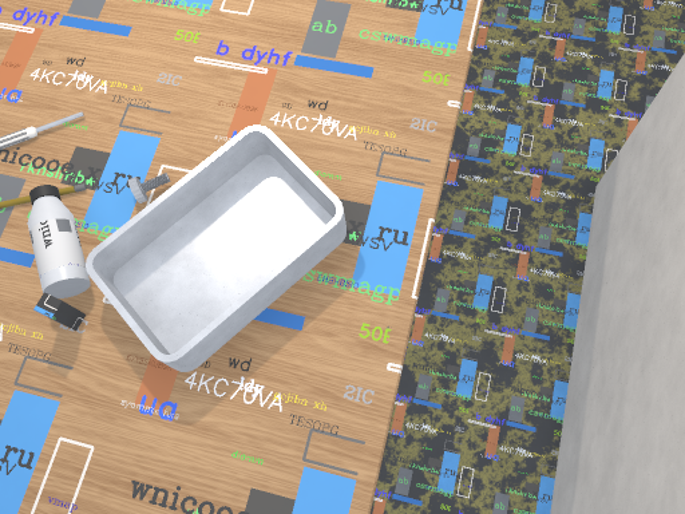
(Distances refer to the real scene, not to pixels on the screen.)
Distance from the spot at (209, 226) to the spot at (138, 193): 8.4 cm
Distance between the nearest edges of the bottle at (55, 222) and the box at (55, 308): 1.0 cm
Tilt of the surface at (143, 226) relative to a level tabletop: 89 deg
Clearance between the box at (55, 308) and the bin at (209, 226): 3.5 cm
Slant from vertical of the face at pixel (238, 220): 90 deg
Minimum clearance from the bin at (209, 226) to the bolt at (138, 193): 3.2 cm
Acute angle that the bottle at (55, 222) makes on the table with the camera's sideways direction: 69 deg
